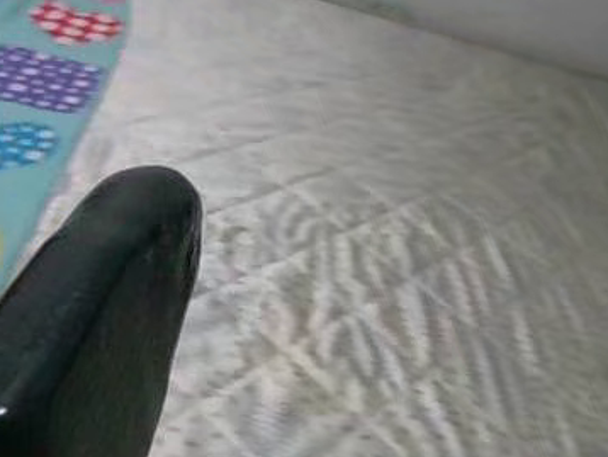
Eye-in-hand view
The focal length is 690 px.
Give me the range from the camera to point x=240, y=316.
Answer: 25.7 inches
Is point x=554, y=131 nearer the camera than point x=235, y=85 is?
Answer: No
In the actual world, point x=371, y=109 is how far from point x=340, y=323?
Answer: 19.0 inches
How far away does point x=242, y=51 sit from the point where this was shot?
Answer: 43.3 inches
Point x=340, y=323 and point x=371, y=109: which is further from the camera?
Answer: Point x=371, y=109
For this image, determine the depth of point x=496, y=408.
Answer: 25.1 inches
